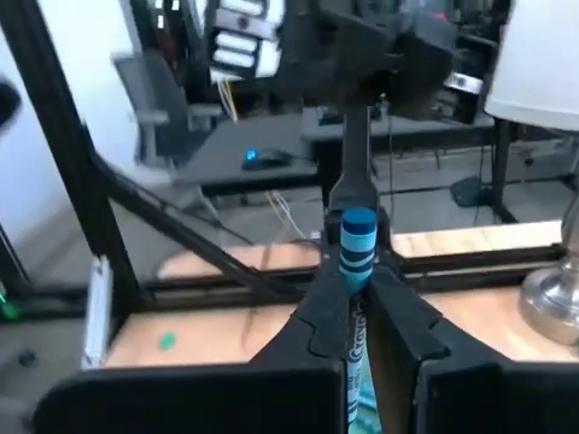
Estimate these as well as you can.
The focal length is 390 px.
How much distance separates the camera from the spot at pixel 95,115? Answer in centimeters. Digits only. 297.5
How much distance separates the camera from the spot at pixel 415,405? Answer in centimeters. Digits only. 6.0
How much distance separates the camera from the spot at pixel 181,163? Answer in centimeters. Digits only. 265.7
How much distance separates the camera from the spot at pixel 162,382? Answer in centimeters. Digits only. 3.5
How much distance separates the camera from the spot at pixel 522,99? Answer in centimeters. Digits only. 35.5
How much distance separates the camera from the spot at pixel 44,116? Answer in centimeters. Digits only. 49.3
